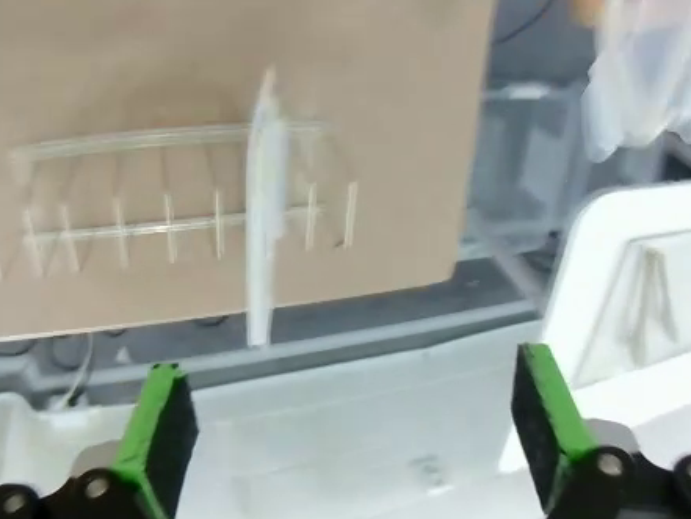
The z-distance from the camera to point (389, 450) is 1.6 metres.
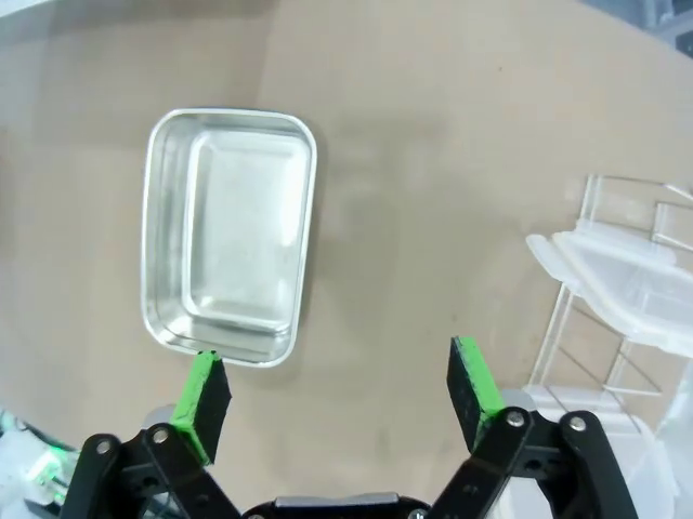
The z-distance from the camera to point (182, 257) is 0.3 metres.
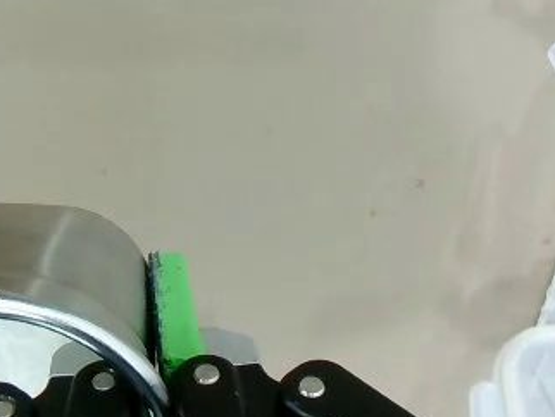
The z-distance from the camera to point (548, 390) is 0.4 metres.
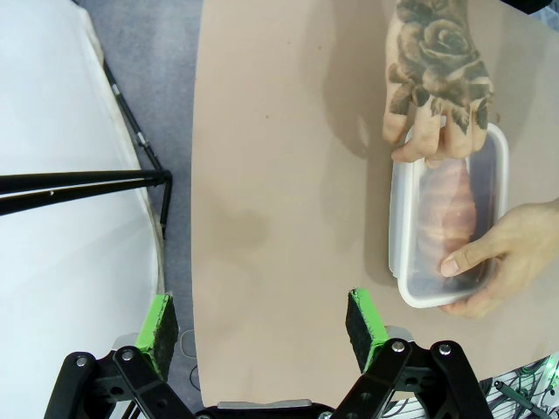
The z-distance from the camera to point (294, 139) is 0.3 metres.
